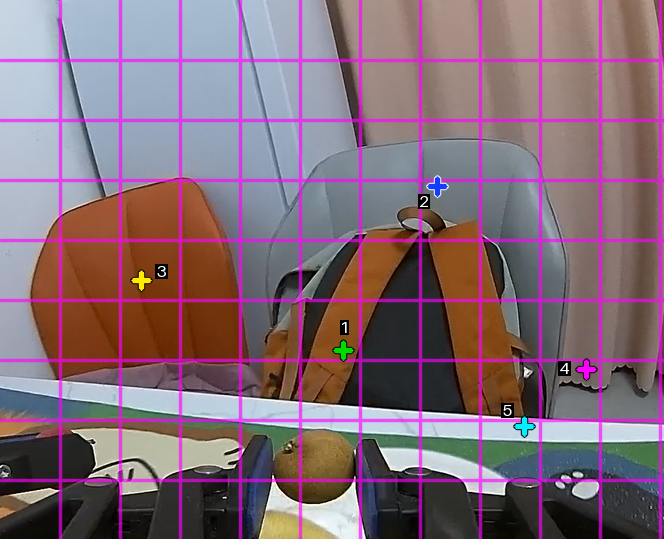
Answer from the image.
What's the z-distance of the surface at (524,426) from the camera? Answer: Its depth is about 14 inches.
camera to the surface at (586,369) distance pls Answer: It's roughly 55 inches from the lens.
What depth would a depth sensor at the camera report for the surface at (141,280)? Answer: Its depth is about 41 inches.
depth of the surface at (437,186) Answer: The depth is 29 inches.
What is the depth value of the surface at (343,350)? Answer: About 24 inches from the camera.
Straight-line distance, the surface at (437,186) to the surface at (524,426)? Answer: Around 18 inches.
